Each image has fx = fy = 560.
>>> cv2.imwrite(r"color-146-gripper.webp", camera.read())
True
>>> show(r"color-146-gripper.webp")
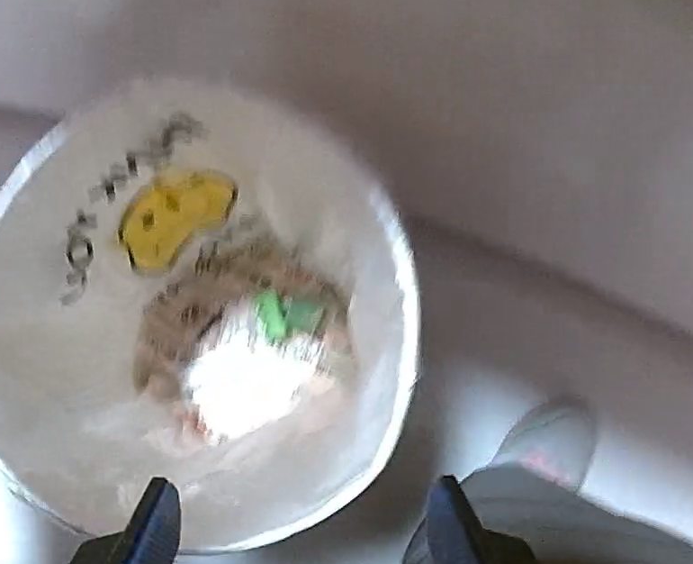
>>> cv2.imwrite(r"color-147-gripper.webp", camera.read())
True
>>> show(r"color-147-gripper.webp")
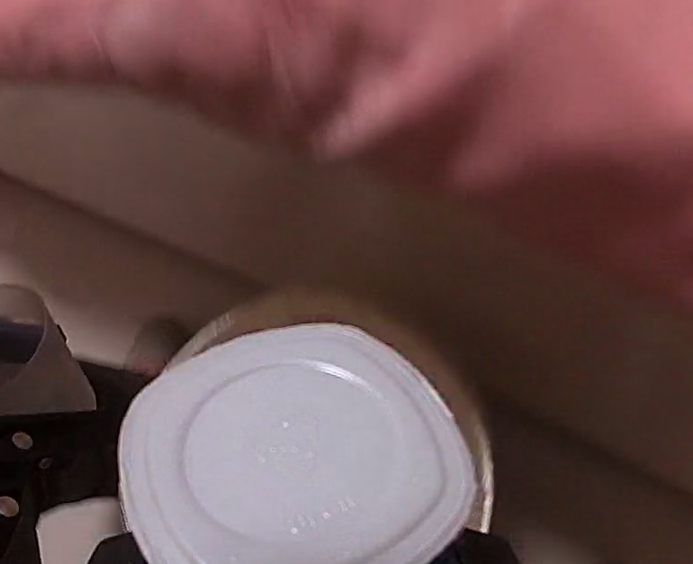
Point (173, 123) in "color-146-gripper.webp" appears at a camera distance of 315 millimetres.
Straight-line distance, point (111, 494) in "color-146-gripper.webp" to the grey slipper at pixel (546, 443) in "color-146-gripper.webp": 378 millimetres.
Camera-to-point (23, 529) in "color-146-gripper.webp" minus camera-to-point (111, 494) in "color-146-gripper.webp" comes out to 243 millimetres.
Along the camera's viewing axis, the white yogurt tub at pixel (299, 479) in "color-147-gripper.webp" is 80 millimetres out.
